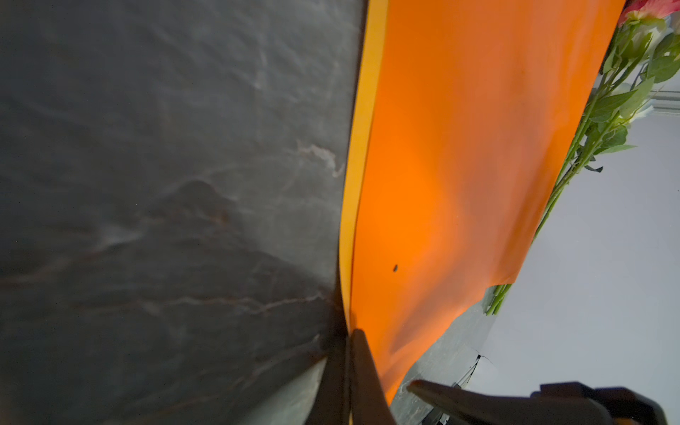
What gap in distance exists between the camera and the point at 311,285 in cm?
7.6

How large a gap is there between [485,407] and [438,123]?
122 mm

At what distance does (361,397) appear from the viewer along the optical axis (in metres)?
0.062

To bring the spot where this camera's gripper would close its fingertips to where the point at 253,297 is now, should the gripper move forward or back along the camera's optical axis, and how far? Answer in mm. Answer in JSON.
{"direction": "back", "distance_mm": 32}

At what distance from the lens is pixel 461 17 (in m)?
0.070

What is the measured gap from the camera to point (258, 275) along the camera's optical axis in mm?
61

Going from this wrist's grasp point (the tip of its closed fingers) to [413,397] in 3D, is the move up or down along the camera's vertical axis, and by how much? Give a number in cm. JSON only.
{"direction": "down", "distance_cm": 12.2}

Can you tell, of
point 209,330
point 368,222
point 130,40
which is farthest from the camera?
point 368,222

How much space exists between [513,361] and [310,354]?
76.6 centimetres

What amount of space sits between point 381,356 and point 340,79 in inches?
5.05

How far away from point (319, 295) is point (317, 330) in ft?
0.050

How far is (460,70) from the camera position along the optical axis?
0.078 meters

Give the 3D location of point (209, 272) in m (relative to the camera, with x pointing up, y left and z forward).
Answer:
(-0.013, 0.029, 0.052)

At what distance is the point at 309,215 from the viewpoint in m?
0.066

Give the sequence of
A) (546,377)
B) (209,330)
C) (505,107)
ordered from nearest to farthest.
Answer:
(209,330)
(505,107)
(546,377)

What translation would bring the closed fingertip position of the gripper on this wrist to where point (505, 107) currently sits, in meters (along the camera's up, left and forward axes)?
(0.094, -0.074, 0.014)

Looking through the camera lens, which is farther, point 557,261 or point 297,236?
point 557,261

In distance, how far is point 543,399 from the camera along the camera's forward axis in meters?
0.108

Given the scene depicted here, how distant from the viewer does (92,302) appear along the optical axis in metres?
0.040

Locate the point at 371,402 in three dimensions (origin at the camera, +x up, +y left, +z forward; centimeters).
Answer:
(-4.6, -0.7, 6.1)

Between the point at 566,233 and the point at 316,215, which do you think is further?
the point at 566,233

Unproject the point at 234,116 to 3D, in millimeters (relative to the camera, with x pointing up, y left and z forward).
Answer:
(16, 20, 45)

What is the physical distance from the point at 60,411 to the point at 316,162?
6.5 centimetres

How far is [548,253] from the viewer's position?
2.000ft

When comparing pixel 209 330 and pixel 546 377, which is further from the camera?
pixel 546 377

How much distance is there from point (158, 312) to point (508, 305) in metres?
0.794

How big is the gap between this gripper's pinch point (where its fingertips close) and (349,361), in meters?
0.017
